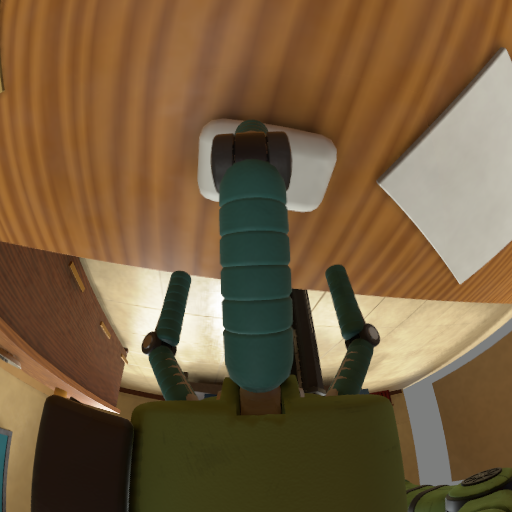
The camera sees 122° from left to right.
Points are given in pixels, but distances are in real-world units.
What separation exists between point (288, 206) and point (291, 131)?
0.186 ft

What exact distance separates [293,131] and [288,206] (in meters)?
0.057

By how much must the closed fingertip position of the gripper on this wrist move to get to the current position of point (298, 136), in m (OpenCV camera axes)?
(0.028, -0.069, 0.012)

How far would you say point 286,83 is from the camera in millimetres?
137

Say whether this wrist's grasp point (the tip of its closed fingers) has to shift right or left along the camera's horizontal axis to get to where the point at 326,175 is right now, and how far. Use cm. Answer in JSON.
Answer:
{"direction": "right", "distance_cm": 5.0}

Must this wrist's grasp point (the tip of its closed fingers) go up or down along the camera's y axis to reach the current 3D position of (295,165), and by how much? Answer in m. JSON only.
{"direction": "up", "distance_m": 0.051}

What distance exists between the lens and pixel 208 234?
0.233 m

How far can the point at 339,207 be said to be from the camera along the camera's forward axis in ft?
0.699

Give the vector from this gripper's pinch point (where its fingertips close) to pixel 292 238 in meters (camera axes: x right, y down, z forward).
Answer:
(0.036, -0.008, 0.107)

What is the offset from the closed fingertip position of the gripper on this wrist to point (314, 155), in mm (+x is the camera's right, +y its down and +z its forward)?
(39, -57, 16)

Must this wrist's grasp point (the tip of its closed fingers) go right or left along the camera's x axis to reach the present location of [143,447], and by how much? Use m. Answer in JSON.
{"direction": "left", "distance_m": 0.024}

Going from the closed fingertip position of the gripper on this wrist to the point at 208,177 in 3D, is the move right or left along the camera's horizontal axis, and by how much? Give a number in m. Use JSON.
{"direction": "left", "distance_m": 0.033}

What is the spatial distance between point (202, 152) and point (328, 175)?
0.296ft

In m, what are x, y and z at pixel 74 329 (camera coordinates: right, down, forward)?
(-1.292, 0.523, 1.320)

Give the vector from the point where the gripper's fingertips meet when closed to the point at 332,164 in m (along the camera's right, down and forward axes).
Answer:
(0.054, -0.055, 0.024)

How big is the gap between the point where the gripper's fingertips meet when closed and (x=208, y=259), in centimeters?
13.6

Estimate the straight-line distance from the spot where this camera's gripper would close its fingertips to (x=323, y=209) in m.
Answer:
0.108

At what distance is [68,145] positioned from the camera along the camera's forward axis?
0.153 metres

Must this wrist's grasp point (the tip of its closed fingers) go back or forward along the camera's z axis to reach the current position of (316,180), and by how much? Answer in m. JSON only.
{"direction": "forward", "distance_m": 0.029}

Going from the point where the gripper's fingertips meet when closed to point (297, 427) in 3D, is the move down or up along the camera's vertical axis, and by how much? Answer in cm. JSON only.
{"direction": "down", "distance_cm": 3.9}
